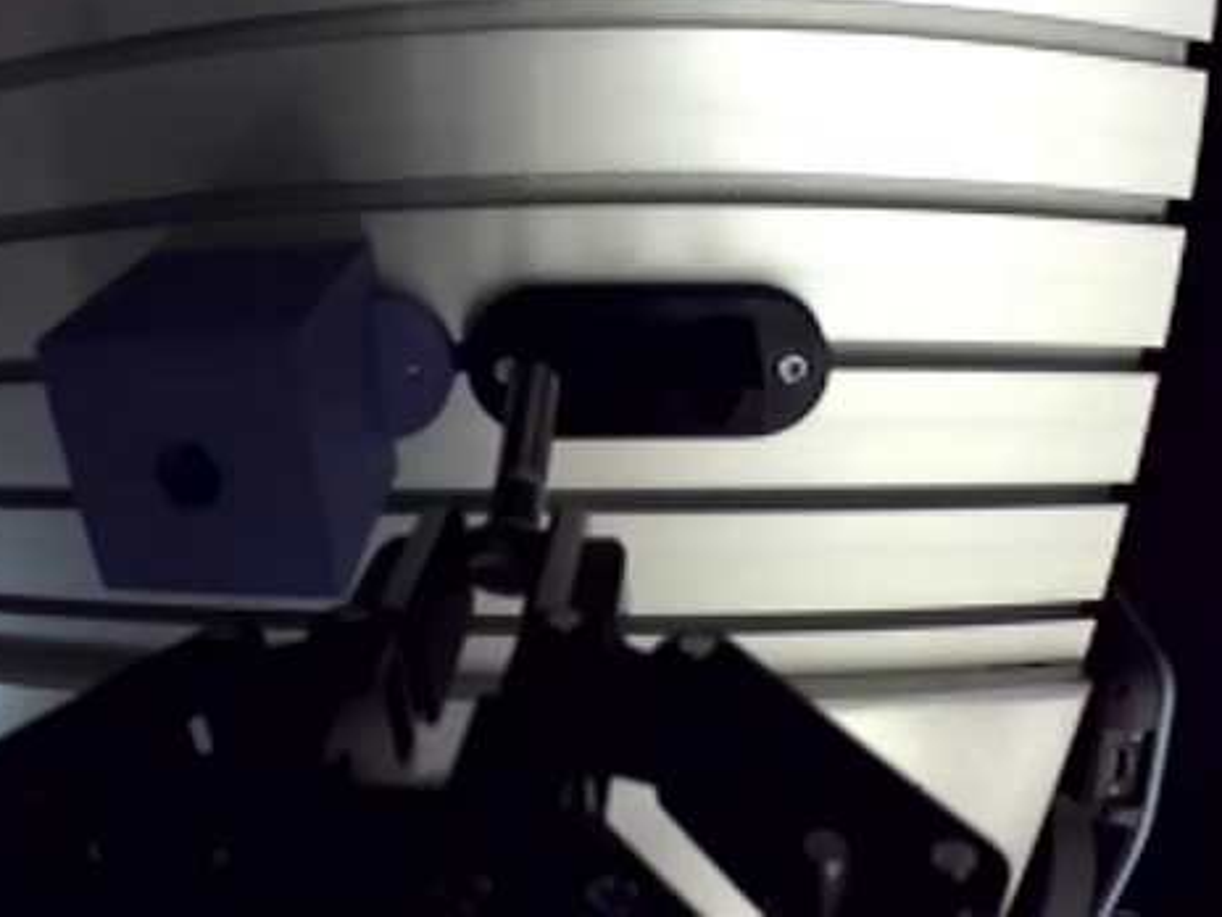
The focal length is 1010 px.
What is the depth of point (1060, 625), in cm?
35.3
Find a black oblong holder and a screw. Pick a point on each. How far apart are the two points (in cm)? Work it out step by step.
Black oblong holder: pixel (688, 362), depth ≈ 26.5 cm
Screw: pixel (794, 364), depth ≈ 28.5 cm
Offset across the image ≈ 3.0 cm
Depth offset = 28.5 − 26.5 = 2.0 cm
Total distance = √(offset across the image² + depth offset²) = √(3.0² + 2.0²) = 3.6 cm
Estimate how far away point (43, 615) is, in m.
0.338
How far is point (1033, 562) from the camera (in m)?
0.338
